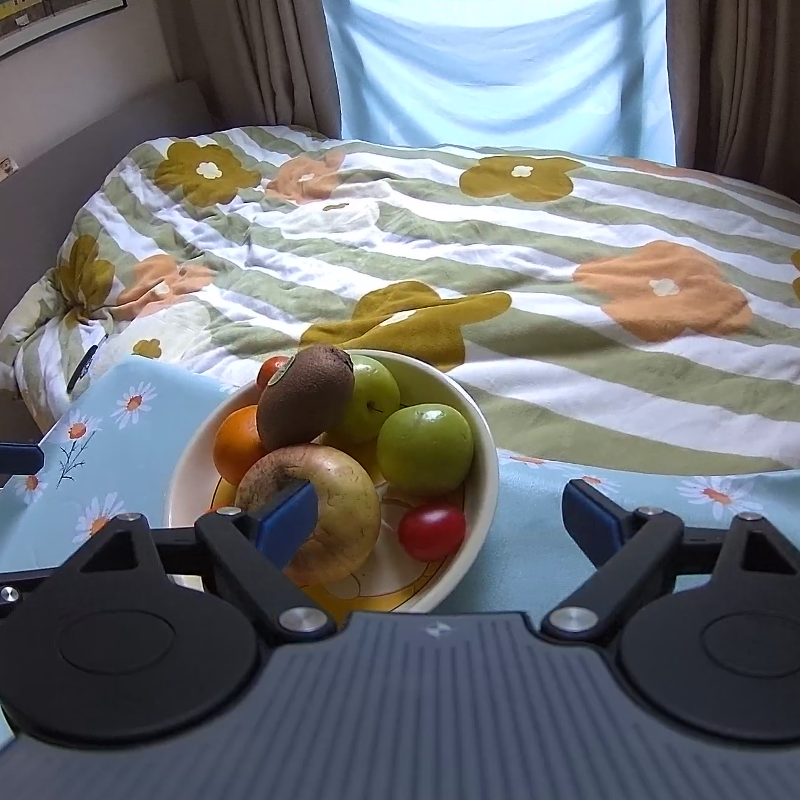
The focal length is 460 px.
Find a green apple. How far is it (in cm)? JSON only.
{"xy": [425, 447], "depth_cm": 23.1}
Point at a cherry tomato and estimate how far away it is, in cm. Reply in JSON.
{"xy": [429, 531], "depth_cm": 21.6}
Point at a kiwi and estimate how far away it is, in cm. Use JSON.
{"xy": [309, 391], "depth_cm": 22.0}
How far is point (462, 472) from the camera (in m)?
0.23
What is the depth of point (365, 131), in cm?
147.2
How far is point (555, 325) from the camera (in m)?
0.58
